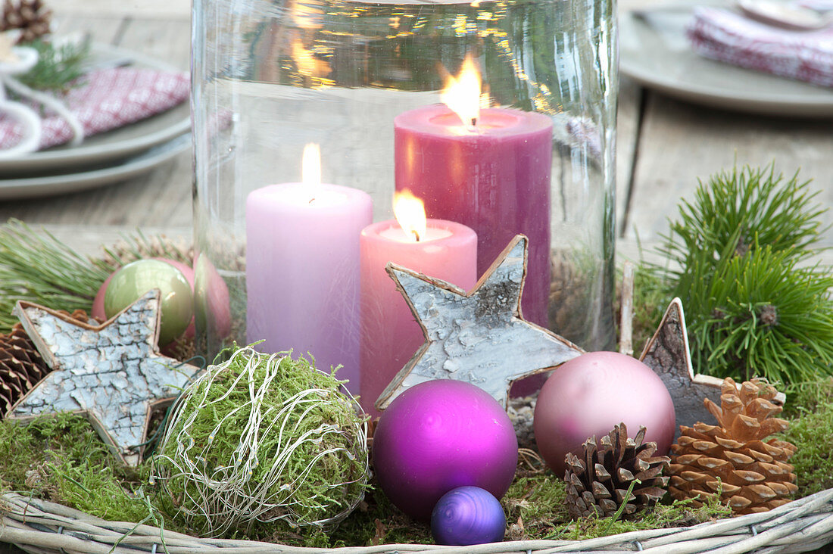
[request] How far does the camera sit from the birch bark star ornament at x=475, y=330, in meters?
[reply] 0.608m
[request] Edge to edge, how wide is the pine cone at x=735, y=453, in meters?
[reply] 0.053m
[request] Planning a pinch grasp on the silver wire ball: how wide is it, in meters?
[reply] 0.085m
[request] Edge to edge, how wide is the purple glass bauble at x=443, y=444, in meters?
[reply] 0.058m
[request] The magenta pillar candle at x=484, y=182 width, in meters?
[reply] 0.065m
